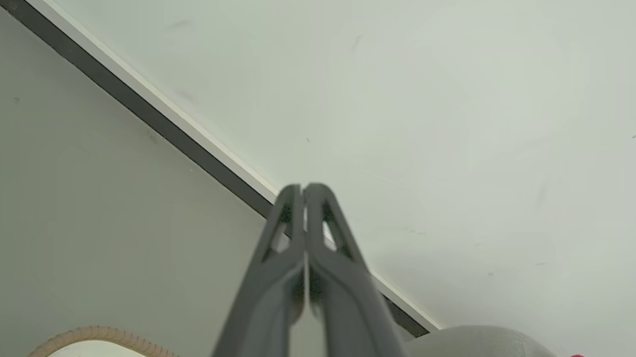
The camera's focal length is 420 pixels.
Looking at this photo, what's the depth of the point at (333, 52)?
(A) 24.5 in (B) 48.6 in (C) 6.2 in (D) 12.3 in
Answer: (A)
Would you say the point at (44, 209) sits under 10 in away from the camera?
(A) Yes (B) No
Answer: (B)
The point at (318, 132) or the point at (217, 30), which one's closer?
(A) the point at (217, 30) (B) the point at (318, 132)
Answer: (A)
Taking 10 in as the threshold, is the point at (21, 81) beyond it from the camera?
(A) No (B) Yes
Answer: (B)
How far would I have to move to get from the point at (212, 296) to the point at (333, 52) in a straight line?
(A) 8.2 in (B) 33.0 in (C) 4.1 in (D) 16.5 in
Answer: (D)
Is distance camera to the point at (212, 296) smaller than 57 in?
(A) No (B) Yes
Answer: (B)
